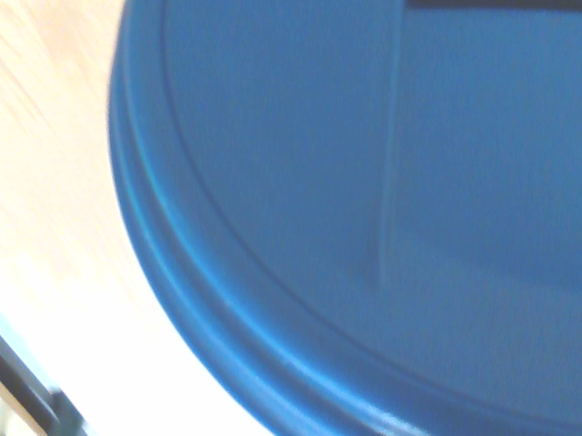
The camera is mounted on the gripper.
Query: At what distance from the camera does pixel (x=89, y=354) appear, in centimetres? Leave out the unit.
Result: 43
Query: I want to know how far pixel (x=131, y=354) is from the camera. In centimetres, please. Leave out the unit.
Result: 43
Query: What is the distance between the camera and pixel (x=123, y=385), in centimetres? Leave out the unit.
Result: 44
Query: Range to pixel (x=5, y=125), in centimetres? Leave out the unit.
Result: 35
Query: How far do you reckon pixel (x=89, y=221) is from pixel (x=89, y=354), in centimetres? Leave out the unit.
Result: 9
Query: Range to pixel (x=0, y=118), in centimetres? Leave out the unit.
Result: 35
